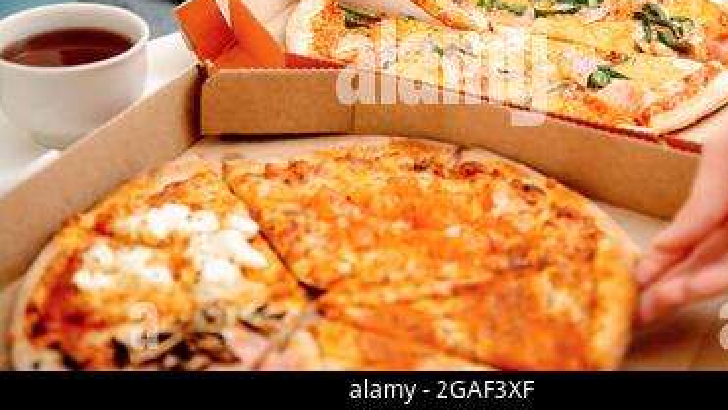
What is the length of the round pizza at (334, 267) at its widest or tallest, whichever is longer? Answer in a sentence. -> The estimated length of the round pizza at (334, 267) is 29.5 cm.
